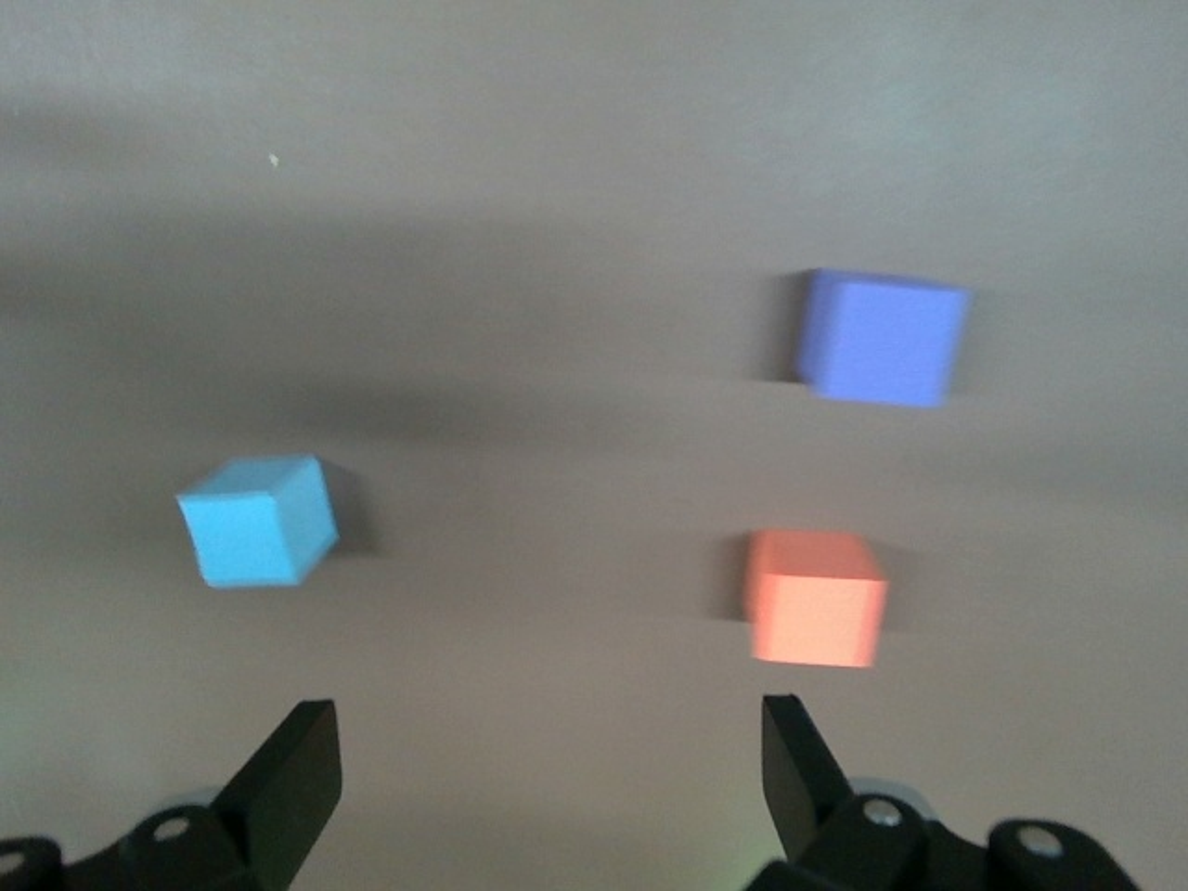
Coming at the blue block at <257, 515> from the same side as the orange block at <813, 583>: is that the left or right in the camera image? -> Right
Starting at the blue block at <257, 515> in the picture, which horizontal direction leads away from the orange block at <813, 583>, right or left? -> Left
